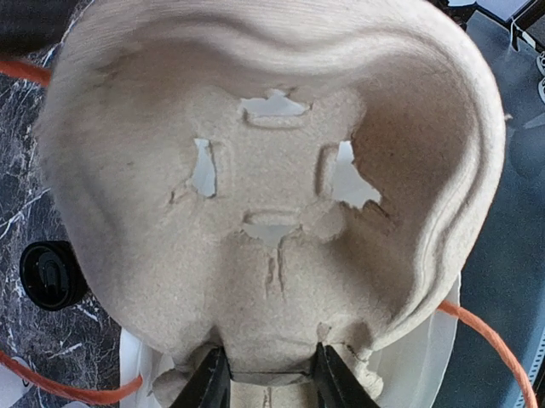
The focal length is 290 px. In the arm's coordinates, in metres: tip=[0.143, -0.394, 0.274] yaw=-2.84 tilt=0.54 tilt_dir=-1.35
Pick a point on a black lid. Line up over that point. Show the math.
Black lid: pixel (52, 276)
Going straight down, the gripper lands at: (272, 359)
Gap right in the picture ≈ -0.271 m
Gap up in the picture ≈ -0.008 m (measured in the arm's xy plane; from this camera angle, the point appears above the landing spot)
Picture right, in the arm's axes = (cos(yaw), sin(yaw)) = (cos(-2.84), sin(-2.84)) = (-0.955, -0.297)
Picture up, in the arm's axes = (-sin(yaw), cos(yaw)) = (0.297, -0.955)
Move = gap right * picture right + gap up * picture up = -0.271 * (-0.955, -0.297) + (-0.008) * (0.297, -0.955) = (0.256, 0.088) m
Target = tip + move = (0.143, -0.394) + (0.256, 0.088) = (0.399, -0.306) m
Length of the move = sqrt(0.256^2 + 0.088^2) = 0.271 m
Lined up before the move (within 0.02 m)? 0.271 >= 0.02, so no
